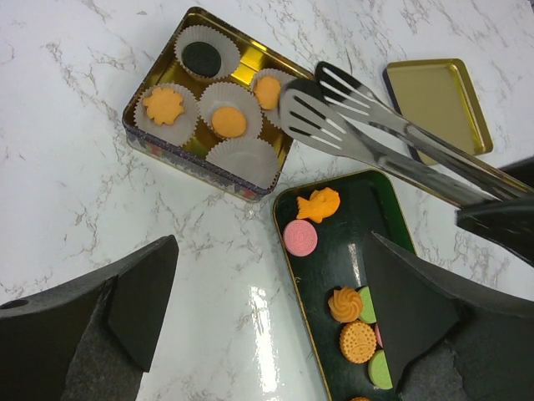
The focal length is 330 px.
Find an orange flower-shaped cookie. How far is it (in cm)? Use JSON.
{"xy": [163, 106], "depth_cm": 35.9}
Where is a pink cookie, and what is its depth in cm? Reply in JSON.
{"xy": [299, 233], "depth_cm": 39.8}
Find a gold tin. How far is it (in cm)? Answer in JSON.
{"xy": [432, 91], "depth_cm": 54.8}
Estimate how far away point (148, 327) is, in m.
0.117
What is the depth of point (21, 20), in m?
0.354
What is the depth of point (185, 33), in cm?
38.3
